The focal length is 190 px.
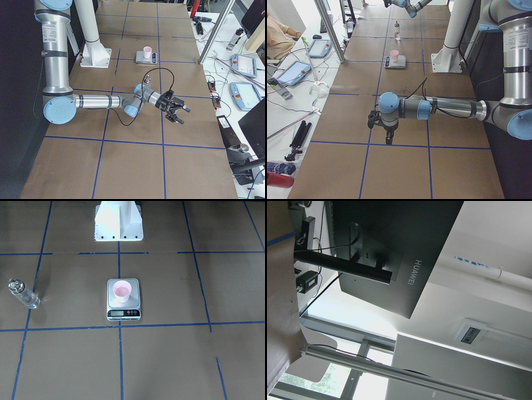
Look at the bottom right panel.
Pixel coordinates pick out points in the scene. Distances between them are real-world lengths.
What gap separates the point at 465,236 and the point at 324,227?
1.834m

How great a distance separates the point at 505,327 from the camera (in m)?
2.045

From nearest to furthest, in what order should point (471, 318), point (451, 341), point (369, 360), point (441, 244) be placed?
point (441, 244) < point (369, 360) < point (471, 318) < point (451, 341)

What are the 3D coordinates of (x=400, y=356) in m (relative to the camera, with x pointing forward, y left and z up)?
(2.053, -0.006, -0.609)

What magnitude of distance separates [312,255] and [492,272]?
195.4 cm

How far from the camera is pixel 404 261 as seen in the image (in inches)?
22.44

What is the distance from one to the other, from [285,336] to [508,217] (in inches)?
92.51

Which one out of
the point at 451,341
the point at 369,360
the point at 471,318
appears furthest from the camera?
the point at 451,341

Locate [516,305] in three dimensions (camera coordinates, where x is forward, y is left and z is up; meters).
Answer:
(1.900, -1.162, -0.058)

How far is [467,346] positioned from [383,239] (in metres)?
2.064

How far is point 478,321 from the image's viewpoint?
203.5 cm

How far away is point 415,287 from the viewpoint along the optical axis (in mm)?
637

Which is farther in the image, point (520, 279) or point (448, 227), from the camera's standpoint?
point (520, 279)

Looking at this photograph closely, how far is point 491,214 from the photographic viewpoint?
205.8 cm

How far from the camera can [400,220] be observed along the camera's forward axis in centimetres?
48.4

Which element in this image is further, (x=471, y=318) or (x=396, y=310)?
(x=471, y=318)

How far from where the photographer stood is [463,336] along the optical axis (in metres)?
2.118

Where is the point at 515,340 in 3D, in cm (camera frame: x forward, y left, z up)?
(212.8, -128.8, -45.7)

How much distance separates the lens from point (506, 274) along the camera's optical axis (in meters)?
2.052

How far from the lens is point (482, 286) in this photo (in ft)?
6.705

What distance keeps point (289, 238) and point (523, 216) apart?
2.366 meters

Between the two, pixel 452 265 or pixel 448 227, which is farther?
pixel 452 265

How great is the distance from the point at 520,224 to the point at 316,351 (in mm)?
2369
